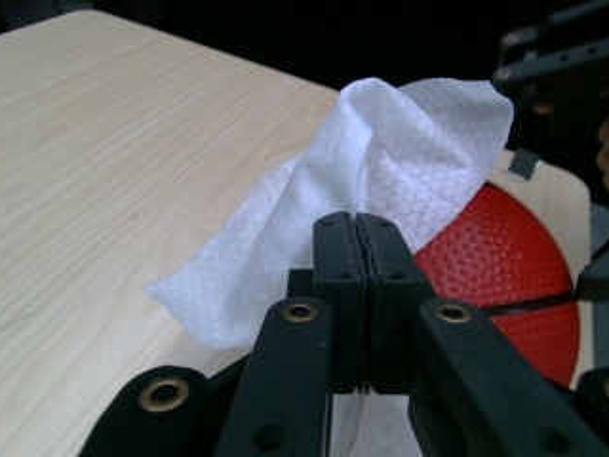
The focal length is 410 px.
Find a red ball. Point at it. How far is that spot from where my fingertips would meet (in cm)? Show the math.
Where the fingertips would meet: pixel (353, 256), depth ≈ 11.4 cm
Red ball: pixel (493, 263), depth ≈ 13.4 cm
Forward = object depth − fingertip depth = 13.4 − 11.4 = 2.0 cm
Right of the fingertips ≈ 4.7 cm
Down from the fingertips ≈ 0.4 cm
Straight-line distance = √(forward² + right² + down²) = √(2.0² + 4.7² + 0.4²) = 5.1 cm
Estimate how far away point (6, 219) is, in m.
0.267
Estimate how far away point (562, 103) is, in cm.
18.4
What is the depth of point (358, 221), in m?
0.104
